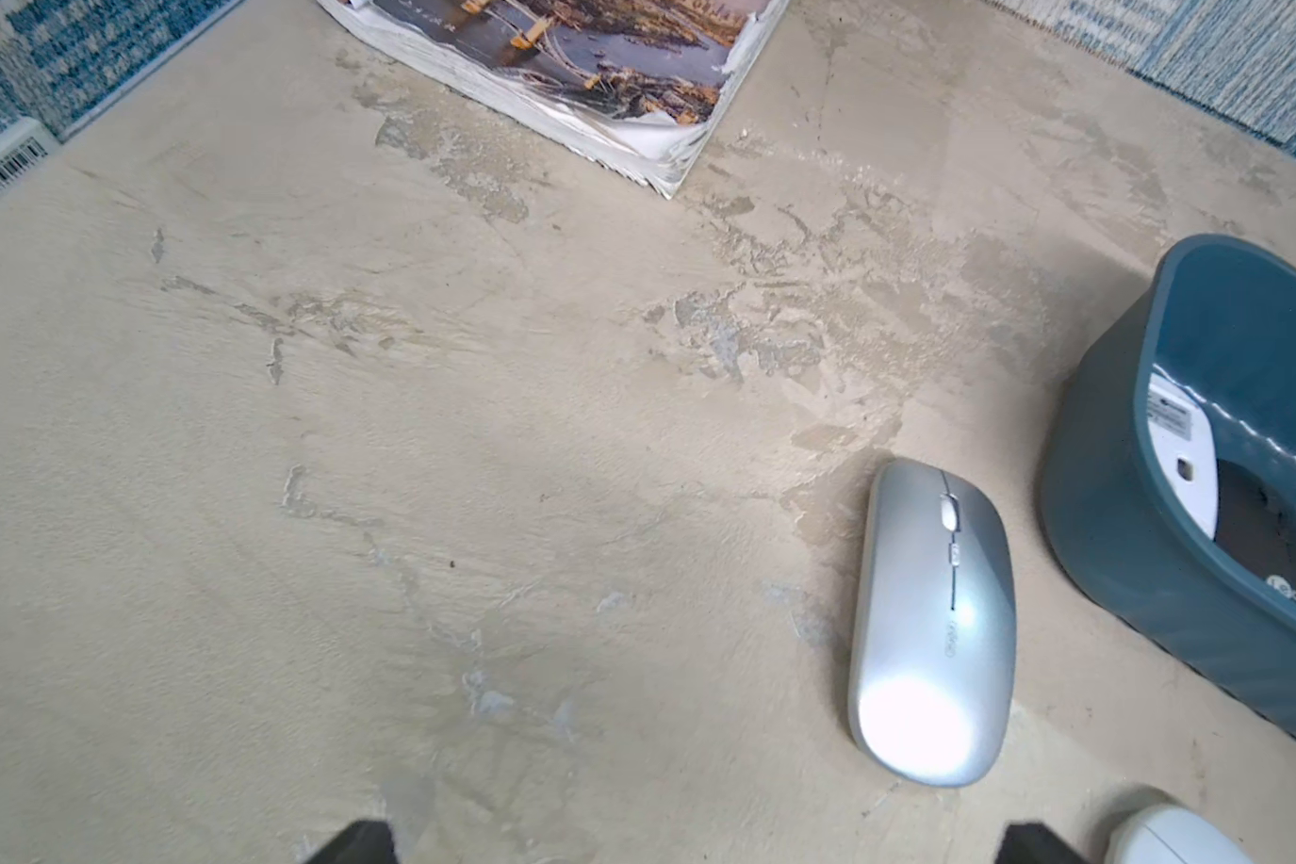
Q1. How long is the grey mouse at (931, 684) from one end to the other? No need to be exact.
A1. 10 centimetres

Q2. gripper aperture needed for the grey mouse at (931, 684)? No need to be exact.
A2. 6 centimetres

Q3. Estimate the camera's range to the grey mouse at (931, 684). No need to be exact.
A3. 20 centimetres

